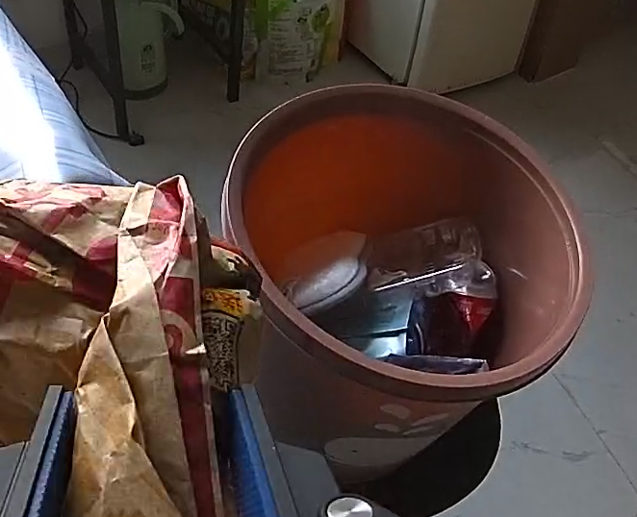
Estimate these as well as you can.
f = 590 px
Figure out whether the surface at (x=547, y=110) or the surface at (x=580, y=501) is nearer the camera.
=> the surface at (x=580, y=501)
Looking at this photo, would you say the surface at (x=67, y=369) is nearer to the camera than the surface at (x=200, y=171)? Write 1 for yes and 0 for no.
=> 1
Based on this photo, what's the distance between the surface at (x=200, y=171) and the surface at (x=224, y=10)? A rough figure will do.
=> 0.46 meters
